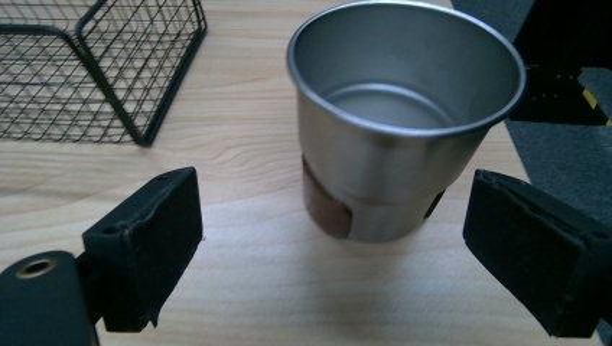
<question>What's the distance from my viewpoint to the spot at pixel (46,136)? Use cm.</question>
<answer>Along the camera's viewing axis, the spot at pixel (46,136) is 20.3 cm out.</answer>
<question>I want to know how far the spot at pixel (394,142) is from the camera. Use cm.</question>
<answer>The distance between the lens and the spot at pixel (394,142) is 8.8 cm.</answer>
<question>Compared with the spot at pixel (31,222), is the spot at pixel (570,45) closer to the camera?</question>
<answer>no</answer>
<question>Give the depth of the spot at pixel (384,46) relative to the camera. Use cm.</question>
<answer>Measured from the camera, the spot at pixel (384,46) is 13.9 cm away.</answer>
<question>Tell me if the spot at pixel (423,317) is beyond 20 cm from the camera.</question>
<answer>no</answer>
